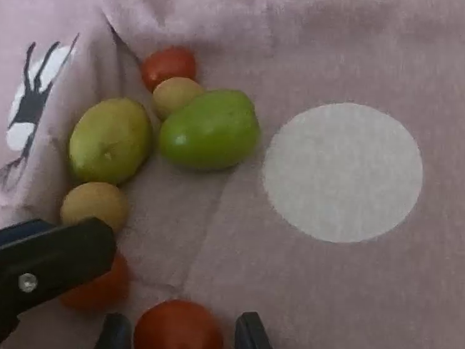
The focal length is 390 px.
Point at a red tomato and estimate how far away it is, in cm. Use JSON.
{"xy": [176, 341], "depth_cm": 10.7}
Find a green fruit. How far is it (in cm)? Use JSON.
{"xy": [214, 131], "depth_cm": 14.5}
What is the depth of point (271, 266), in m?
0.14
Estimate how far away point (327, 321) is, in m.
0.12
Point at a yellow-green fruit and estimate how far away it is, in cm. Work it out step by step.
Position in the image: (96, 199)
Edge pixels: (63, 200), (129, 211)
Span in the image = sqrt((129 - 63)**2 + (211 - 200)**2) = 67 px
Physical span ~ 2.8 cm
Distance from the camera = focal length * physical span / span in the image = 390 * 2.8 / 67 = 16.3 cm
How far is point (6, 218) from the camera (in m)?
0.15
